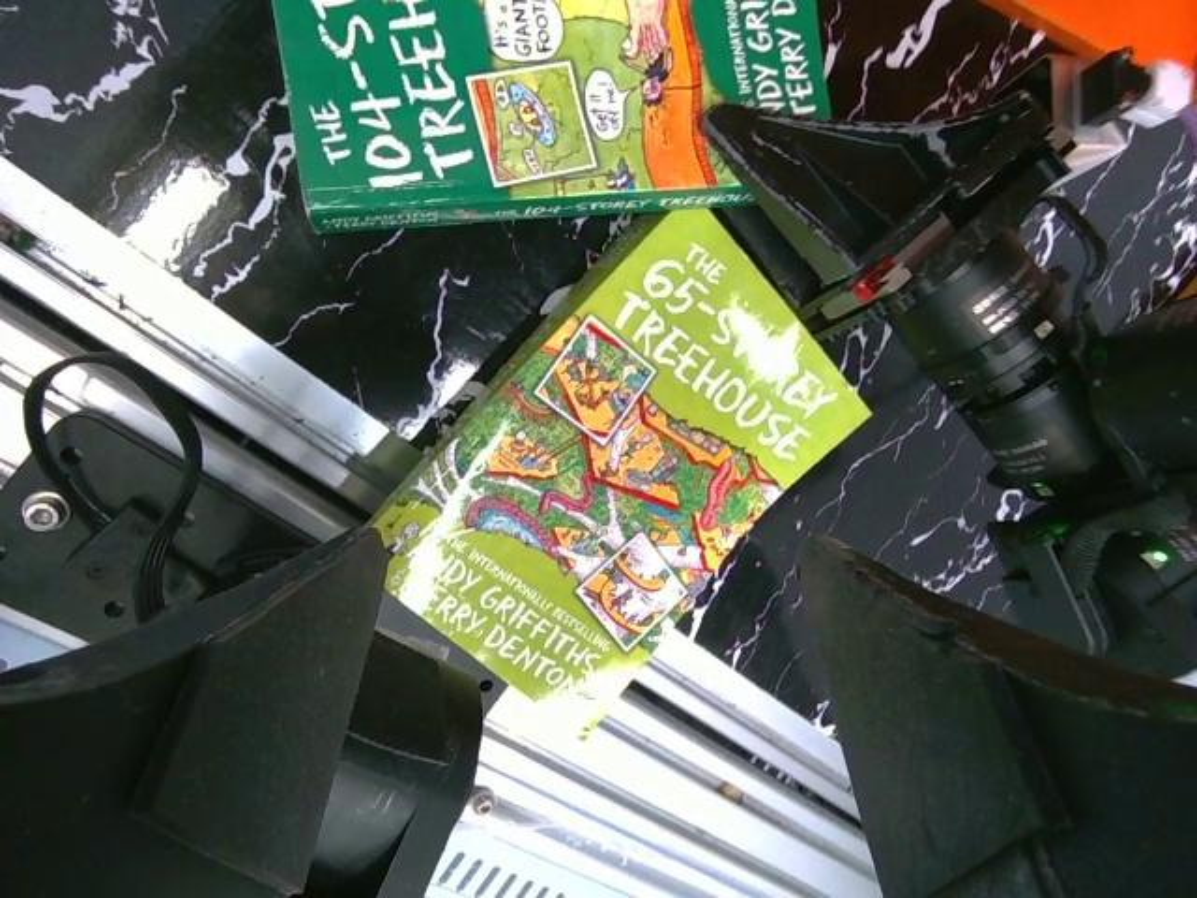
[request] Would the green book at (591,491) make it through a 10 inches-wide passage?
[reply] Yes
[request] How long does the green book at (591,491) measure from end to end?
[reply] 7.8 inches
